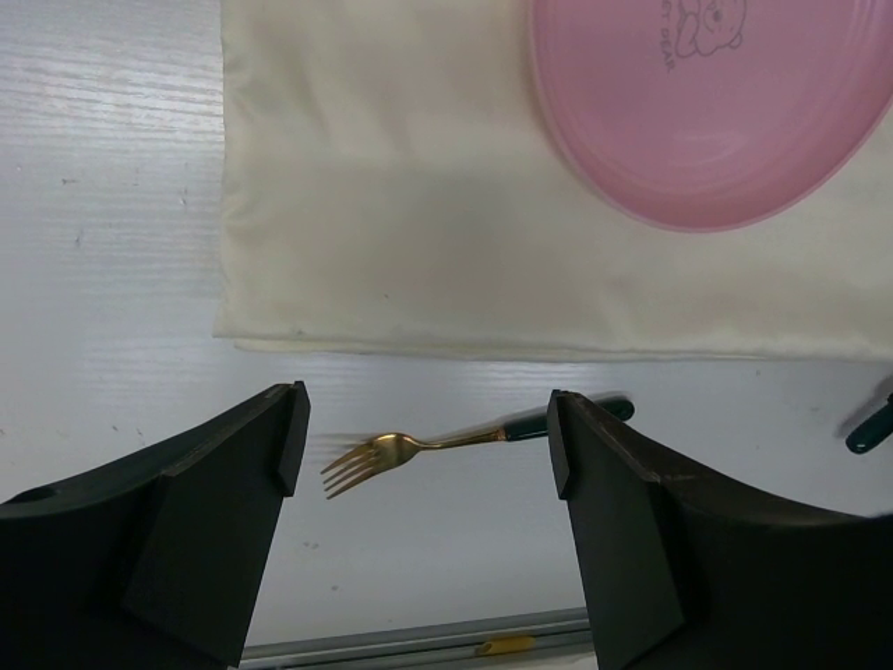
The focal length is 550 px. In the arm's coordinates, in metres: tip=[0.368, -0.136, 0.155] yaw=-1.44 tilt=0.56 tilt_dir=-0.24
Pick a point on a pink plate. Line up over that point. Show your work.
Pink plate: at (705, 112)
Spot straight below the gripper: (375, 280)
Offset right in the picture ≈ 0.168 m
Offset up in the picture ≈ 0.080 m
Picture right, in the arm's axes = (cos(yaw), sin(yaw)) = (cos(-1.44), sin(-1.44)) = (0.130, -0.991)
Picture up, in the arm's axes = (-sin(yaw), cos(yaw)) = (0.991, 0.130)
Move = offset right × picture right + offset up × picture up = 0.168 × (0.130, -0.991) + 0.080 × (0.991, 0.130) = (0.101, -0.156) m
New position = tip + move = (0.368, -0.136) + (0.101, -0.156) = (0.469, -0.292) m
Length of the move = √(0.101² + (-0.156)²) = 0.186 m
Lined up already (within 0.02 m)? 0.186 ≥ 0.02, so no
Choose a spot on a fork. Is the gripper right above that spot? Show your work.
Fork: at (385, 452)
Spot straight below the gripper: (375, 280)
Offset right in the picture ≈ 0.003 m
Offset up in the picture ≈ -0.106 m
Picture right, in the arm's axes = (cos(yaw), sin(yaw)) = (cos(-1.44), sin(-1.44)) = (0.130, -0.991)
Picture up, in the arm's axes = (-sin(yaw), cos(yaw)) = (0.991, 0.130)
Move = offset right × picture right + offset up × picture up = 0.003 × (0.130, -0.991) + (-0.106) × (0.991, 0.130) = (-0.105, -0.017) m
New position = tip + move = (0.368, -0.136) + (-0.105, -0.017) = (0.263, -0.153) m
Length of the move = √((-0.105)² + (-0.017)²) = 0.106 m
Lined up (within 0.02 m)? 0.106 ≥ 0.02, so no
